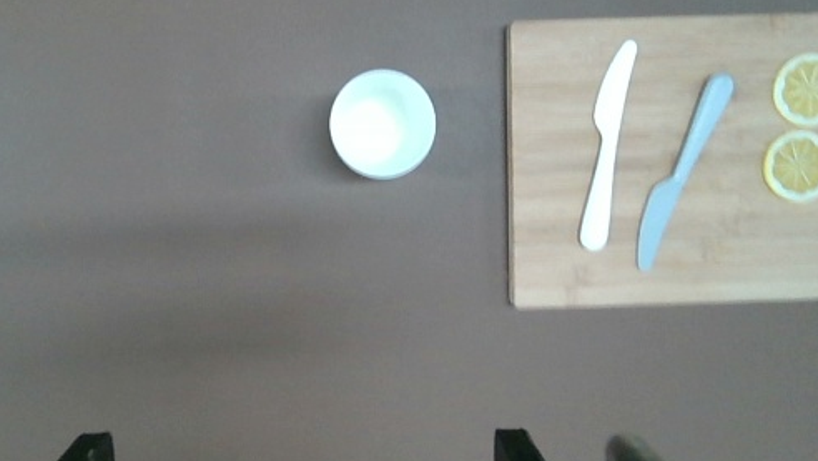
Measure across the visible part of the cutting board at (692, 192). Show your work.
True size ≈ 23.9 cm
Endpoints: (688, 16), (695, 302)
Size in the image = √((695 − 688)² + (302 − 16)²) = 286 px
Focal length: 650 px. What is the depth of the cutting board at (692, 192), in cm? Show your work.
Distance from the camera = focal length × true size / size in the image = 650 × 23.9 / 286 = 54.3 cm
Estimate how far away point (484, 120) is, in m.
0.545
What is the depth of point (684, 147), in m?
0.530
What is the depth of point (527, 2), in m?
0.538
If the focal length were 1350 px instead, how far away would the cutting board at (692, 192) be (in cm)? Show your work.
Distance from the camera = focal length × true size / size in the image = 1350 × 23.9 / 286 = 112.8 cm
